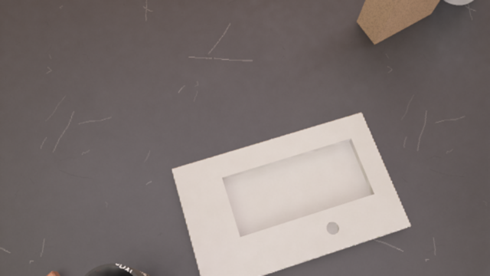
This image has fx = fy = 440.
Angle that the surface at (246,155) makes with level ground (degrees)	0
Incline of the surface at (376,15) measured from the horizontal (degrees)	90
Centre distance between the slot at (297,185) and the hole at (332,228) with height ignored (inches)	1.5
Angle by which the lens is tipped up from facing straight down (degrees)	19
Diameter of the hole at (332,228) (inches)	0.3
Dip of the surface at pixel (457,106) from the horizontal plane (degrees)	0
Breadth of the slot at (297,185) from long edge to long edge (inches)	1.7
